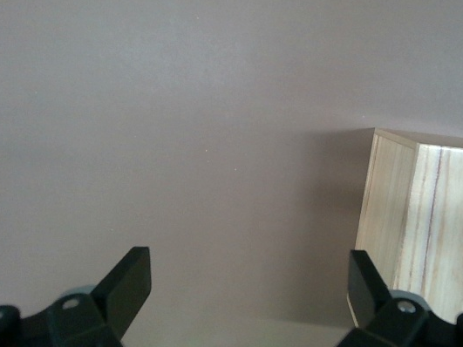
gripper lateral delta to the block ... 24.3 cm to the right.
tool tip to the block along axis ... 25.9 cm.
